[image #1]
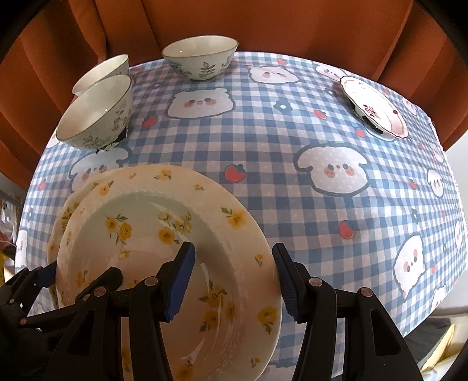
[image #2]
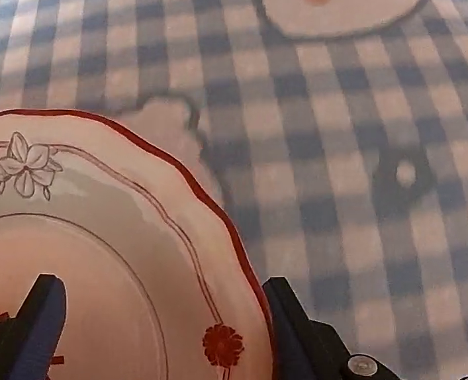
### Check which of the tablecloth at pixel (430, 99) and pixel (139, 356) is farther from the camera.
The tablecloth at pixel (430, 99) is the farther one.

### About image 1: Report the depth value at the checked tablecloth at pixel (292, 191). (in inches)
I'd say 7.5 in.

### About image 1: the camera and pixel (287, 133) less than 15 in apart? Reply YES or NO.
YES

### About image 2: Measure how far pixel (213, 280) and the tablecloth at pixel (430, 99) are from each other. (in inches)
About 5.1 in apart.

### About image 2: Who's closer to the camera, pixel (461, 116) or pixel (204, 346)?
Pixel (204, 346) is the nearer one.

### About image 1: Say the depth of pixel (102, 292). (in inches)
I'd say 2.4 in.

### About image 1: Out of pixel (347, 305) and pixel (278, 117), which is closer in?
Pixel (347, 305) is nearer.

